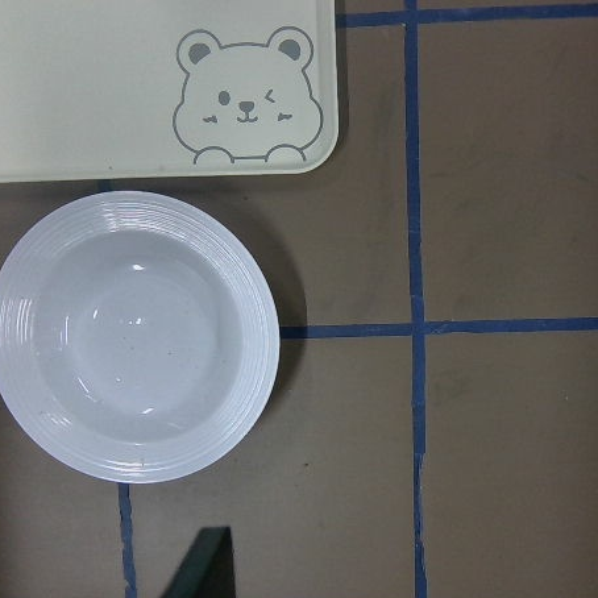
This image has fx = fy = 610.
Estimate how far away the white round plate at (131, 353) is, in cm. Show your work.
Physical size ≈ 22.3 cm
Edge pixels: (133, 191), (133, 484)
Size in pixels = 484 - 191 = 293 px
Distance from the camera = focal length * physical size / size in pixels = 610 * 22.3 / 293 = 46.4 cm
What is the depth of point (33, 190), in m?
0.481
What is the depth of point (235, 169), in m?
0.476
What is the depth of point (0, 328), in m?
0.460
